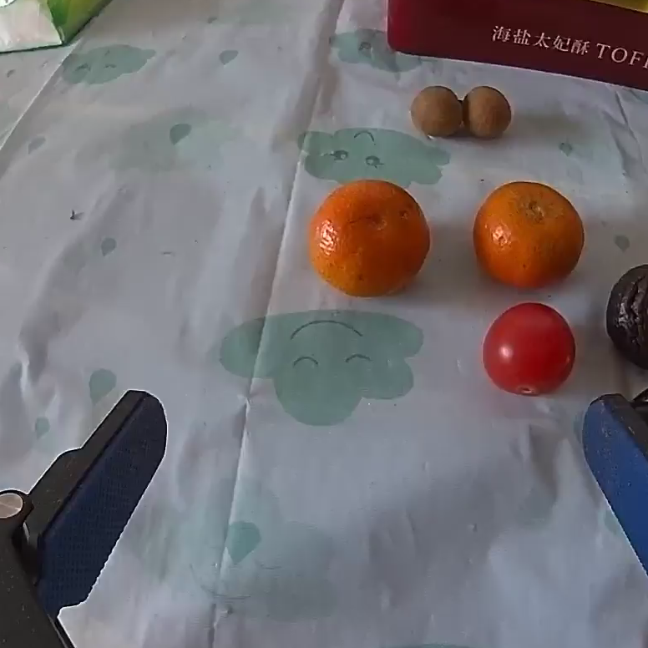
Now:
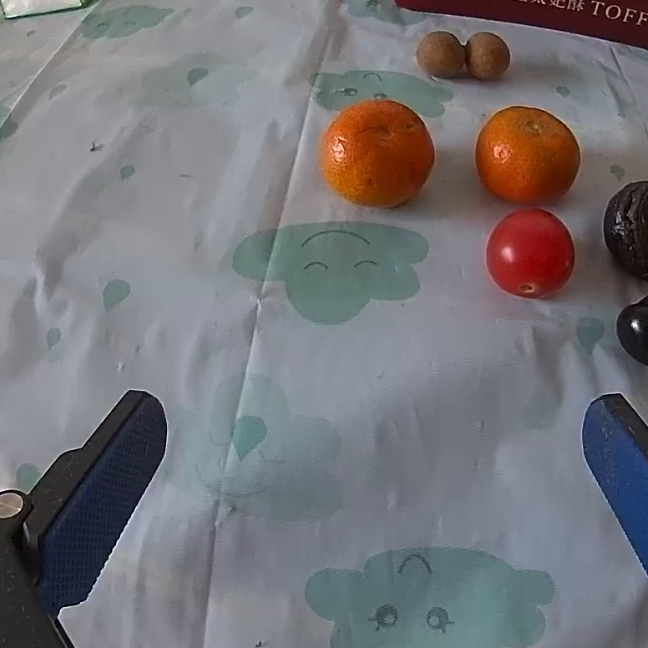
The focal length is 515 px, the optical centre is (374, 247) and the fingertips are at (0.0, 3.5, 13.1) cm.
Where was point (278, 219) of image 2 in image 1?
[266, 307]
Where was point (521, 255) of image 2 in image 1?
[519, 354]
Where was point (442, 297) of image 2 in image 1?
[437, 394]
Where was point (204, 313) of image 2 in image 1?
[192, 410]
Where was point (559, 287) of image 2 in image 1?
[557, 386]
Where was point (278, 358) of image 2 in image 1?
[269, 461]
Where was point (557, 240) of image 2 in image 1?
[557, 338]
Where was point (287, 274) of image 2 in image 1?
[276, 370]
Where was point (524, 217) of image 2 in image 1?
[524, 313]
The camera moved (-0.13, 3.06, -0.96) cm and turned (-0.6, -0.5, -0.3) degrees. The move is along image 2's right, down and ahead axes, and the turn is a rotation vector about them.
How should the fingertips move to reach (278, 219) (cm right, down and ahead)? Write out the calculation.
Match in image 1: (266, 307)
Lens distortion: small
With the camera's turn undone = (266, 307) rotated by (0.6, 0.5, 0.3) degrees = (271, 301)
Shift in y = 301 - 219 = 82 px
Pixels from centre = 301 - 247 = 54 px
Depth = (focal length * move down - pixels from centre * move ahead) / shift = (515 * 3.06 - 54 * (-0.96)) / 82 = (1575.9 - (-51.84)) / 82 = 1627.74 / 82 = 19.9 cm
Right of the camera = (x - centre x) * depth / focal length = (278 - 374) * 19.9 / 515 = -3.7 cm
Down from the camera = (y - centre y) * depth / focal length = (219 - 247) * 19.9 / 515 = -1.1 cm
Offset = (right, down, depth) - fingertips = (-3.7, -1.1, 19.9) - (0.0, 3.5, 13.1) = (-3.7, -4.6, 6.8) cm
Between the fingers? no
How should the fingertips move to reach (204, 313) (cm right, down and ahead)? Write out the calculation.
Match in image 1: (192, 410)
Lens distortion: too large to triangulate
Estimated depth ≈ 17.2 cm
Right of the camera ≈ -6.0 cm
Down from the camera ≈ 2.3 cm
Offset = (right, down, depth) - fingertips = (-6.0, 2.3, 17.2) - (0.0, 3.5, 13.1) = (-6.0, -1.2, 4.1) cm
Between the fingers? no
